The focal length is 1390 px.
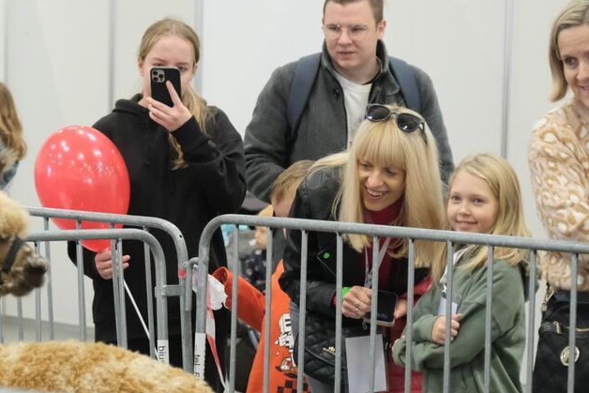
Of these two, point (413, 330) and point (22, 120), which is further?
point (22, 120)

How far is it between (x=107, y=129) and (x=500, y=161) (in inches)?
54.7

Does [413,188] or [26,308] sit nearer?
[413,188]

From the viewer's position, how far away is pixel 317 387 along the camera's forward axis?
13.1 ft

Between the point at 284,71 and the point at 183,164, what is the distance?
661mm

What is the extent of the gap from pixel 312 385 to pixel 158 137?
1.09m

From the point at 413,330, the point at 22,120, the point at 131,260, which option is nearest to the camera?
the point at 413,330

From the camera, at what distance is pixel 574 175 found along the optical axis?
11.9ft

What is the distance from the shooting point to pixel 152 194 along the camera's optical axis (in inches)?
182

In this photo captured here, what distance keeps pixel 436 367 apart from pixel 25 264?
1602 millimetres

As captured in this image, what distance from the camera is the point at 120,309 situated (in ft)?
13.1

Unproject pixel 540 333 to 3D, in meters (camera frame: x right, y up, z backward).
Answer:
(0.63, -0.35, -3.63)

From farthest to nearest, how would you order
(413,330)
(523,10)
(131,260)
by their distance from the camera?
(523,10), (131,260), (413,330)

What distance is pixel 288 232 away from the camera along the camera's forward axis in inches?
156

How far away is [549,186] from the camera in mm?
3582

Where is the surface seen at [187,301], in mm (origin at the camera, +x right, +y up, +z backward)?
(-312, -306, -4040)

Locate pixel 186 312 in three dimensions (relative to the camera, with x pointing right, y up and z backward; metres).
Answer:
(-0.32, -0.34, -4.05)

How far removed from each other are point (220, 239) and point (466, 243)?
121cm

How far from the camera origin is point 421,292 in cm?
400

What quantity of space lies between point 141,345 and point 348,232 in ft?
3.18

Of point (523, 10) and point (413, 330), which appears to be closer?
point (413, 330)

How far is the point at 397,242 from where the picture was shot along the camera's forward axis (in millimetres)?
4052

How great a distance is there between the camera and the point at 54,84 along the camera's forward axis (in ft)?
28.9
